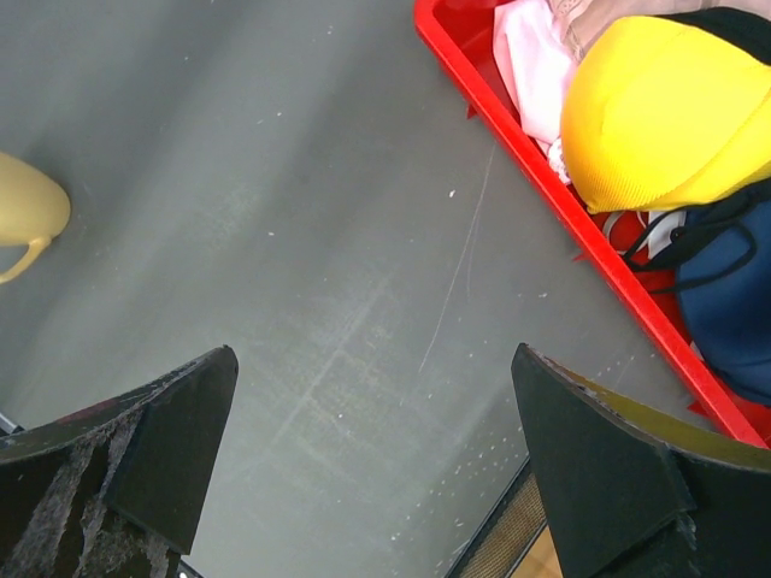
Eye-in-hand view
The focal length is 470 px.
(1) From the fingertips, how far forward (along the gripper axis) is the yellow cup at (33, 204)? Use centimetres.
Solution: Around 22.9 centimetres to go.
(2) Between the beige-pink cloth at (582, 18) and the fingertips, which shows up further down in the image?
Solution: In the image, the fingertips appear further down.
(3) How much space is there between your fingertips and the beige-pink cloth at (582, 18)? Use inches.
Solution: Something like 13.1 inches.
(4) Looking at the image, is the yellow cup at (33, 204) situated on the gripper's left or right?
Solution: Should be left.
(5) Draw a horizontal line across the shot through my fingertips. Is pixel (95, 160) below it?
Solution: No.
